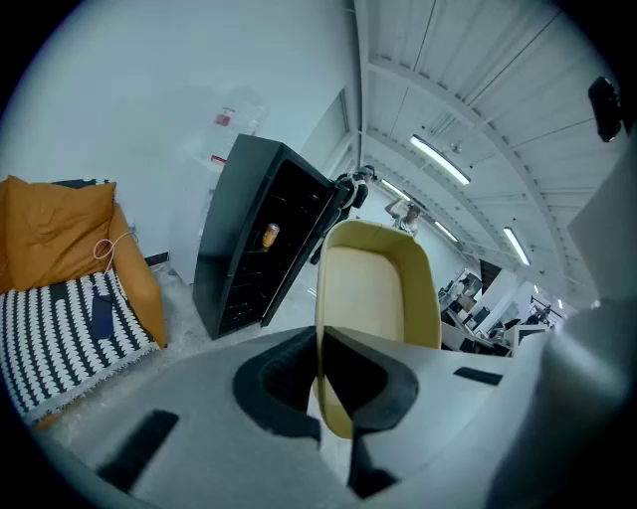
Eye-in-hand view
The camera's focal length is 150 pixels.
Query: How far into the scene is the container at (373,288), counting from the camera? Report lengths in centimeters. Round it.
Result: 15
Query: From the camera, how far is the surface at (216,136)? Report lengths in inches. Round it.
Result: 24
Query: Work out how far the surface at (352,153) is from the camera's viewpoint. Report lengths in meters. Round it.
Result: 4.07
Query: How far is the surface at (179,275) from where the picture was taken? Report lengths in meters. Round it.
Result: 0.88
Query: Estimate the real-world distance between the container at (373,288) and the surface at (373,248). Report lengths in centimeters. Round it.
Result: 4
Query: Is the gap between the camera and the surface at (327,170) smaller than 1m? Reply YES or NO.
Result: NO
